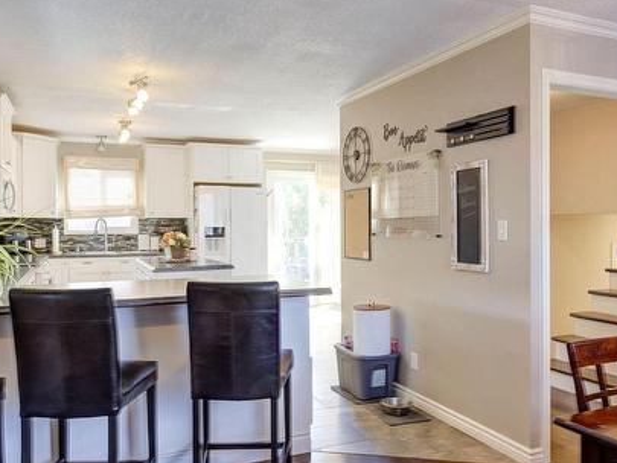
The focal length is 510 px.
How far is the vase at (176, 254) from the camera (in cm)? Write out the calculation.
Edges: (164, 252), (189, 252)
Physical size ~ 24.9 cm
Apparent size = 189 - 164 = 25 px
Depth = focal length * physical size / apparent size = 510 * 24.9 / 25 = 508.0 cm
